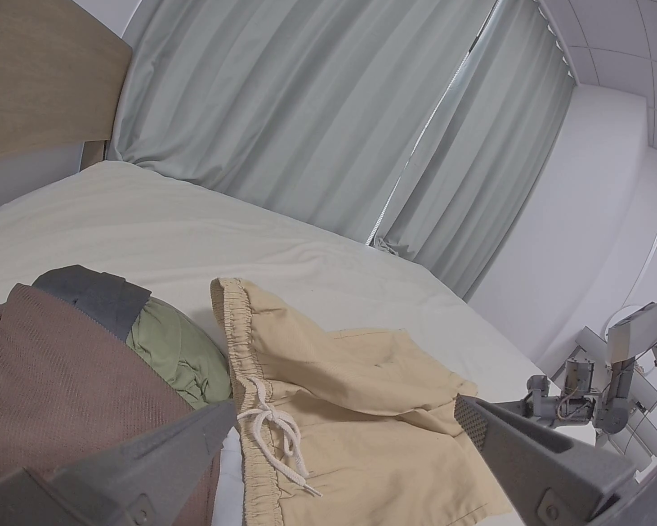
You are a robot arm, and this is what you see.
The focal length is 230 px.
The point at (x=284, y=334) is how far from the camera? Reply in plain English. It's about 0.222 m away.
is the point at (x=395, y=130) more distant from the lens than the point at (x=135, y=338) Yes
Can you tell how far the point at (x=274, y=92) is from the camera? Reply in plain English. Looks like 0.902 m.
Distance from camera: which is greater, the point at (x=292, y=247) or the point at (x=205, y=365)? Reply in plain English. That's the point at (x=292, y=247).
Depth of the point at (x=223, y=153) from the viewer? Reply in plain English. Roughly 0.927 m from the viewpoint.
